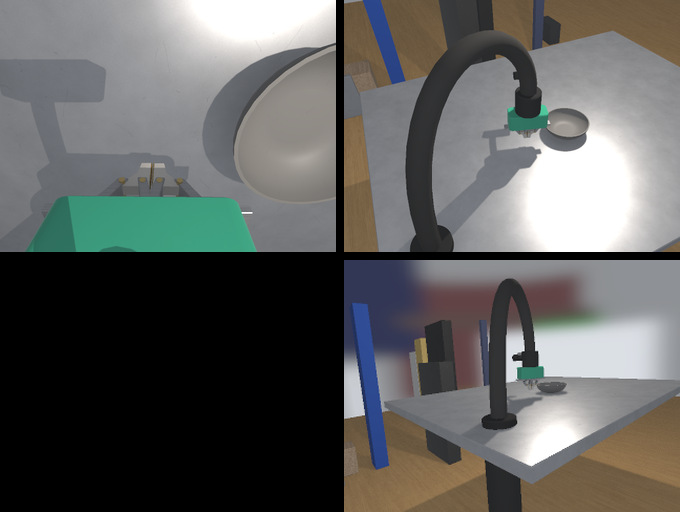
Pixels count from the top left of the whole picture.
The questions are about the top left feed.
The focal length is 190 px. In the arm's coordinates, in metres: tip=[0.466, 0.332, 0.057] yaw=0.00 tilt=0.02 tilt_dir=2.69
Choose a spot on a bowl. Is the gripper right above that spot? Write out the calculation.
Bowl: at (291, 132)
Going straight down, the gripper lands at: (154, 146)
Gap right in the picture ≈ 0.126 m
Gap up in the picture ≈ 0.023 m
Picture right, in the arm's axes = (cos(yaw), sin(yaw)) = (cos(0.00), sin(0.00)) = (1.000, 0.000)
Picture up, in the arm's axes = (-sin(yaw), cos(yaw)) = (0.000, 1.000)
Move = gap right × picture right + gap up × picture up = 0.126 × (1.000, 0.000) + 0.023 × (0.000, 1.000) = (0.126, 0.023) m
Goal = tip + move = (0.466, 0.332) + (0.126, 0.023) = (0.592, 0.355) m
Distance to move = √(0.126² + 0.023²) = 0.128 m
Lined up (within 0.02 m)? 0.128 ≥ 0.02, so no
